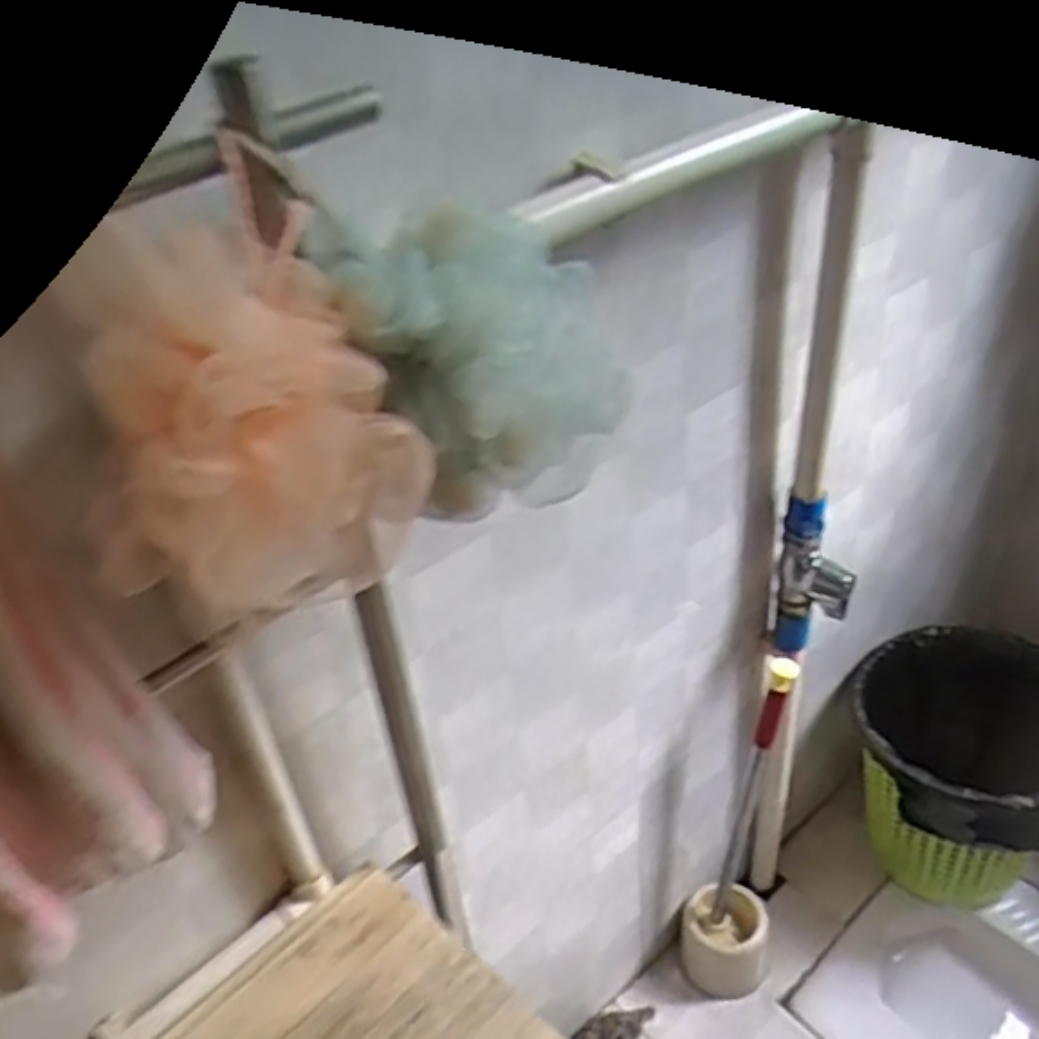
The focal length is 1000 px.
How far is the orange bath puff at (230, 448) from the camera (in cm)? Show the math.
Opposite edges: (220, 235), (220, 621)
Physical size ≈ 17.0 cm
Size in pixels = 621 − 235 = 386 px
Distance = focal length × physical size / size in pixels = 1000 × 17.0 / 386 = 44.0 cm
